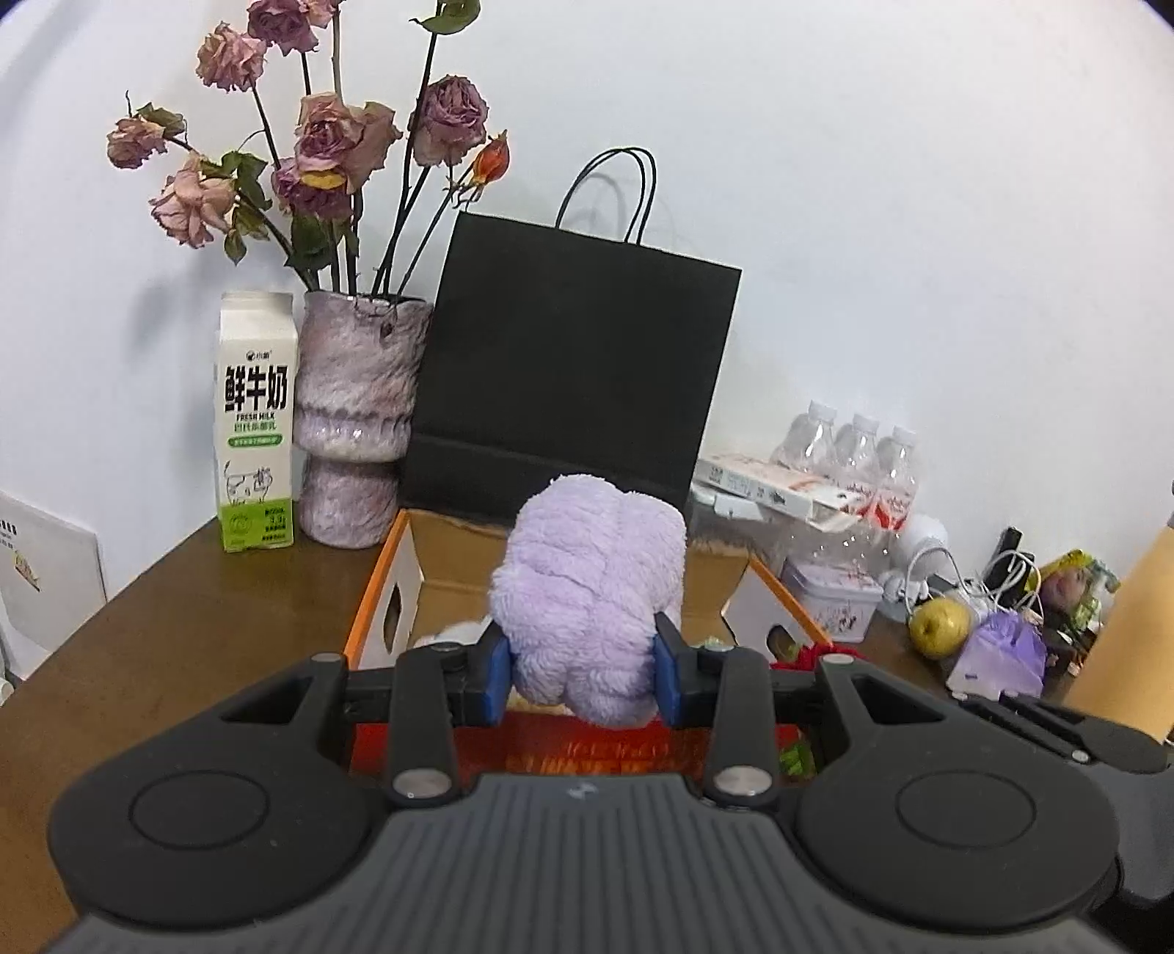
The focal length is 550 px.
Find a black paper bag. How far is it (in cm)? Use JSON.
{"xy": [572, 352], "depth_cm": 44.8}
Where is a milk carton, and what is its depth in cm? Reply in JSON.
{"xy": [258, 336], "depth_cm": 38.7}
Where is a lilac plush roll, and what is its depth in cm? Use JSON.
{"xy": [593, 564], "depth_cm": 13.5}
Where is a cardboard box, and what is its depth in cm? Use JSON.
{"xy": [434, 568], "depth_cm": 45.9}
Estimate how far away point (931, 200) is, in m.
0.497
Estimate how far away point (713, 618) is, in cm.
51.4
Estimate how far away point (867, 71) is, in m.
0.444
